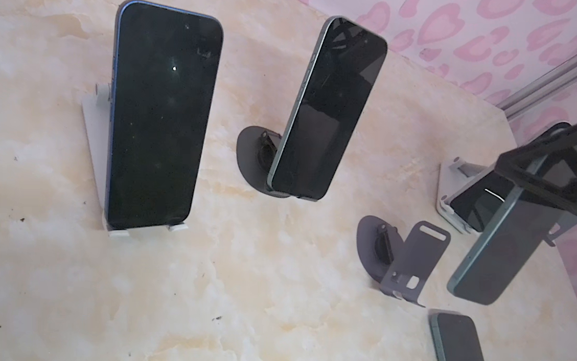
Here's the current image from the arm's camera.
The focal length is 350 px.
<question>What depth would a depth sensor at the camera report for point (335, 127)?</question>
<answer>35.6 cm</answer>
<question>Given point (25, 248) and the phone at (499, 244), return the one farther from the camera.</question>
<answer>The phone at (499, 244)</answer>
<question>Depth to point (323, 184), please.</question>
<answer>37.3 cm</answer>
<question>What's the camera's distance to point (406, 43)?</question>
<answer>75.0 cm</answer>
